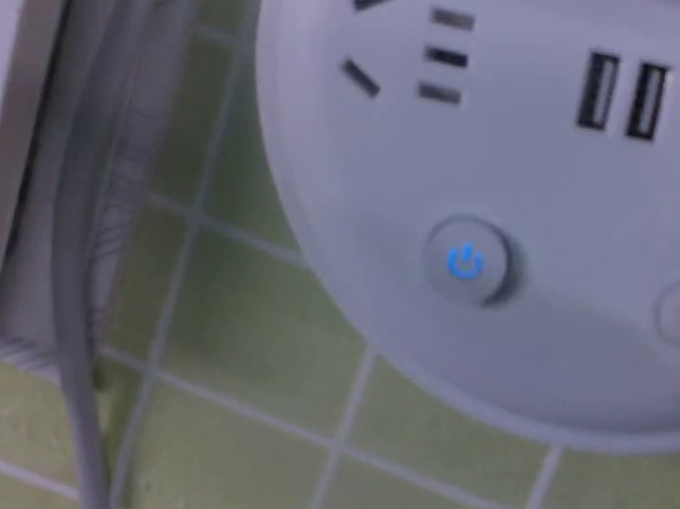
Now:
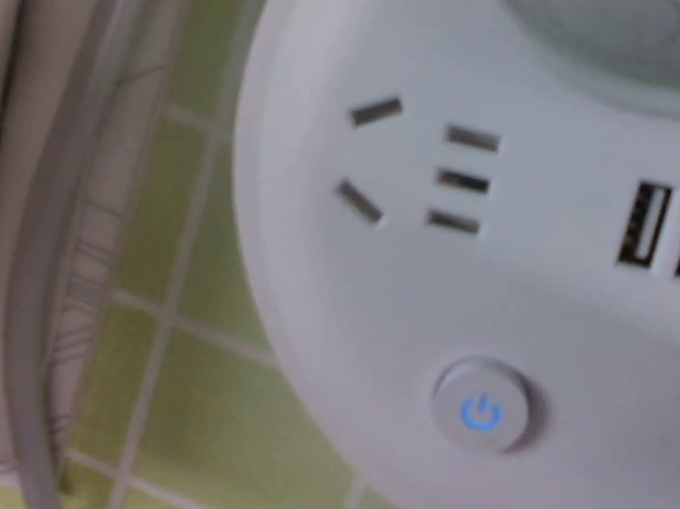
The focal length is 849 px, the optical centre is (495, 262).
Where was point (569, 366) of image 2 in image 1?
[539, 219]
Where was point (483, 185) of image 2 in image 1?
[463, 60]
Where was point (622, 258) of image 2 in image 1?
[580, 122]
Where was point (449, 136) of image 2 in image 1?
[434, 17]
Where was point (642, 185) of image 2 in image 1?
[594, 54]
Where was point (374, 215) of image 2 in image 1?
[373, 88]
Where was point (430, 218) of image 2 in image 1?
[420, 91]
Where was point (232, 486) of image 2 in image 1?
[249, 376]
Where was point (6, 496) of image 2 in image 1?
[45, 392]
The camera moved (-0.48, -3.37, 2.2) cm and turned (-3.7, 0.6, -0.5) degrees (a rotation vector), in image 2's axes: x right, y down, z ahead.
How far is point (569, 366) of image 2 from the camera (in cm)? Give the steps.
Match in image 1: (539, 219)
Lens distortion: small
Without the rotation = (539, 219) rotated by (3.7, -0.6, 0.5) degrees = (531, 164)
Disparity in y = 164 - 366 = -202 px
Pixels from centre = 164 - 262 = -98 px
Depth = (focal length · move down - pixels from centre · move ahead) / disparity = (849 · (-3.37) - (-98) · 2.2) / (-202) = (-2861.13 - (-215.6)) / (-202) = -2645.53 / (-202) = 13.1 cm
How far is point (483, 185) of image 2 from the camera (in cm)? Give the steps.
Match in image 1: (463, 60)
Lens distortion: small
Without the rotation = (463, 60) rotated by (3.7, -0.6, 0.5) degrees = (455, 1)
Disparity in y = 1 - 185 = -184 px
Pixels from centre = 1 - 262 = -261 px
Depth = (focal length · move down - pixels from centre · move ahead) / disparity = (849 · (-3.37) - (-261) · 2.2) / (-184) = (-2861.13 - (-574.2)) / (-184) = -2286.93 / (-184) = 12.4 cm
